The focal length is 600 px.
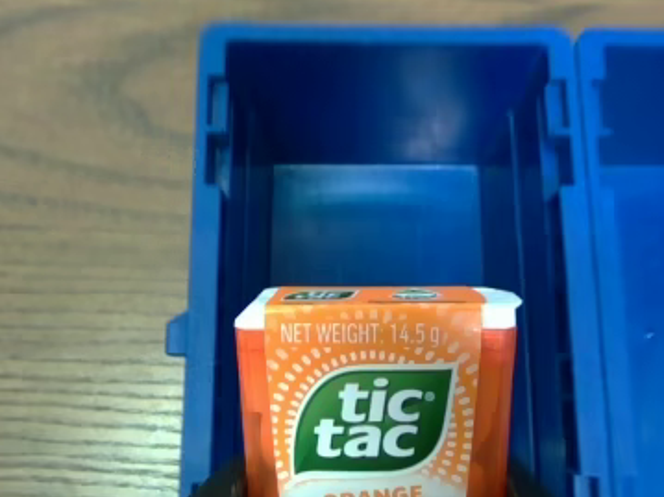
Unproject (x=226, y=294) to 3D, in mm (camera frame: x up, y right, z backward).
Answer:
(-12, -26, -153)

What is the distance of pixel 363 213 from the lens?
0.231m

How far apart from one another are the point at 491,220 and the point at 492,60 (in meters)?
0.063

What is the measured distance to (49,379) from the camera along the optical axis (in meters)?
0.226

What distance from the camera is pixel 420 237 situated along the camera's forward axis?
0.751 feet

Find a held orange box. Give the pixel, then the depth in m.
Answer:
(381, 429), 0.080 m

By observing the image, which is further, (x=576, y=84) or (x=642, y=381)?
(x=642, y=381)

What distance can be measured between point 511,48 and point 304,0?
12.6 cm

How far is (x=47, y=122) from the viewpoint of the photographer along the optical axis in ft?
0.828

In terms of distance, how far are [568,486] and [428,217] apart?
0.117 m

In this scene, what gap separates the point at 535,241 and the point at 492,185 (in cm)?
5.1

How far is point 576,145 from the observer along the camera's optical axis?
15.1 cm

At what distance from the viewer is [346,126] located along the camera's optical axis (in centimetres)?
20.6

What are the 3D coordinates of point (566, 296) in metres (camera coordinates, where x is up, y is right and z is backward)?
(-0.012, 0.057, -0.143)

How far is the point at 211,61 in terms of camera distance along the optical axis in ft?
0.526

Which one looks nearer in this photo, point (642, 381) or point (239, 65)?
point (239, 65)

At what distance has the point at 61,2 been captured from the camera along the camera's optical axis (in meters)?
0.266

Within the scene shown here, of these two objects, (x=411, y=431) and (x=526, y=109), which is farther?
(x=526, y=109)
